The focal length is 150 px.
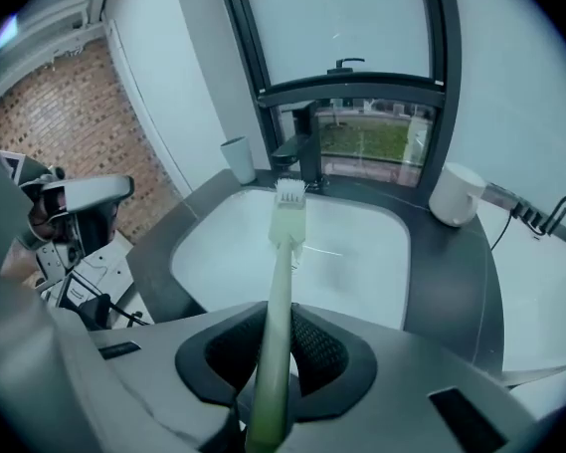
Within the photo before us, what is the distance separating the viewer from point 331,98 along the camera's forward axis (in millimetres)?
633

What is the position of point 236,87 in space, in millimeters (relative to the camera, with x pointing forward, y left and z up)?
(697, 283, 854)

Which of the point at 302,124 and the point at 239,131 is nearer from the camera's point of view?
the point at 302,124

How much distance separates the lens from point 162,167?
6.802ft

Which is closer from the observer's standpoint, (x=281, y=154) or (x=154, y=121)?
(x=281, y=154)

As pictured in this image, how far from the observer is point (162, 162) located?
6.508 ft

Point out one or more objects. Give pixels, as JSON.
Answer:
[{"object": "cleaning brush", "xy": [280, 271]}, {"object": "white sink", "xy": [361, 261]}]

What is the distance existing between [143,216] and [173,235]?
257.2 cm

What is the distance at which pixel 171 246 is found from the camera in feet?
1.187

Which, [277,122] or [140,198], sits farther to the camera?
[140,198]

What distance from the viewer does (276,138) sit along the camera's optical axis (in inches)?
41.25

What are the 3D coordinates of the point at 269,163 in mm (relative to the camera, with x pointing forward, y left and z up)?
(1157, 112, 507)

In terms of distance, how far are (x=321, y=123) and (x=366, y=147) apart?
1.078 feet

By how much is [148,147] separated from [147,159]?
0.650 feet

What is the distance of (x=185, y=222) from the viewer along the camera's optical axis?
1.394 ft

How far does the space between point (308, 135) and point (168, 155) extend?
2.278 m

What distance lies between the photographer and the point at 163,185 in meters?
2.177

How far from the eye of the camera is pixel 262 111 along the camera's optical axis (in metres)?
0.868
